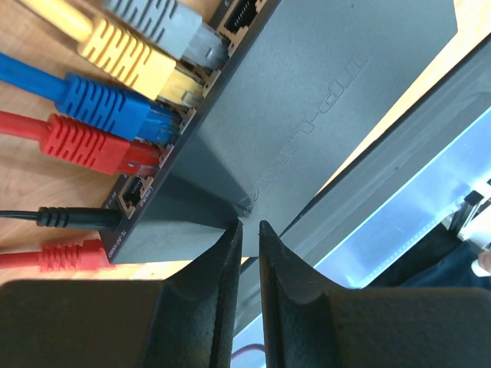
From the wrist camera view, how far is the red plug located at (x=65, y=138) from the fingertips?
about 89 millimetres
Relative to my gripper, is the yellow plug located at (x=147, y=70) on the left or the right?
left
